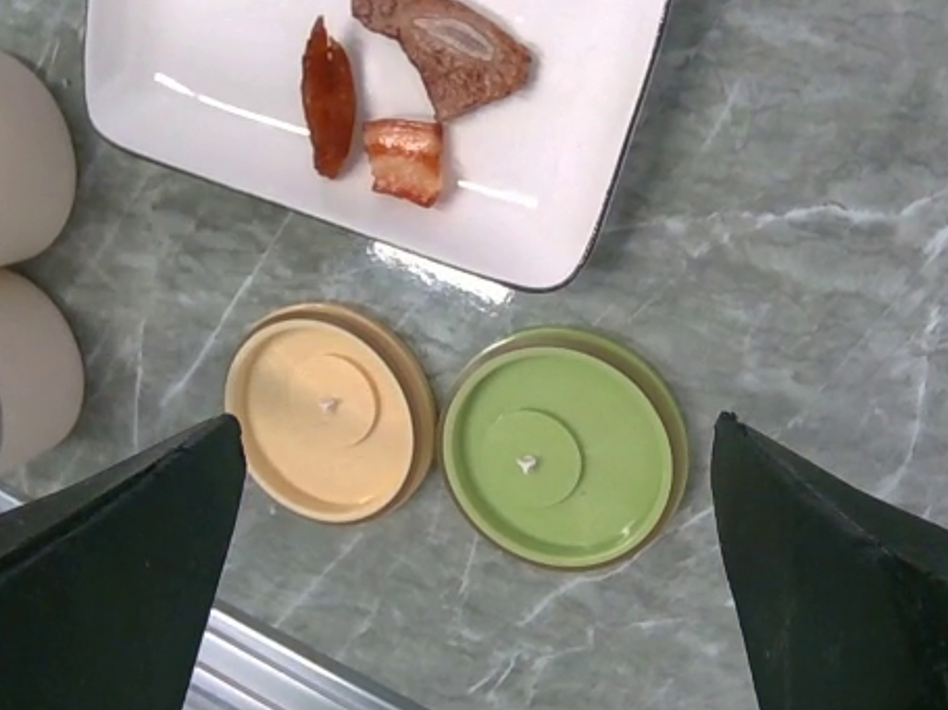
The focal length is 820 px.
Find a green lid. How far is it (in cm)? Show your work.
Location: (557, 444)
Edges: (444, 458), (671, 458)
Span in pixels = 671 − 444 = 227 px
Real span ≈ 10.4 cm
Distance = focal length × real span ÷ span in pixels = 820 × 10.4 ÷ 227 = 37.6 cm
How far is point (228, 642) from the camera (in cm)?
47.9
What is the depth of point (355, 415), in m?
0.396
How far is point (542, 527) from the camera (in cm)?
38.6
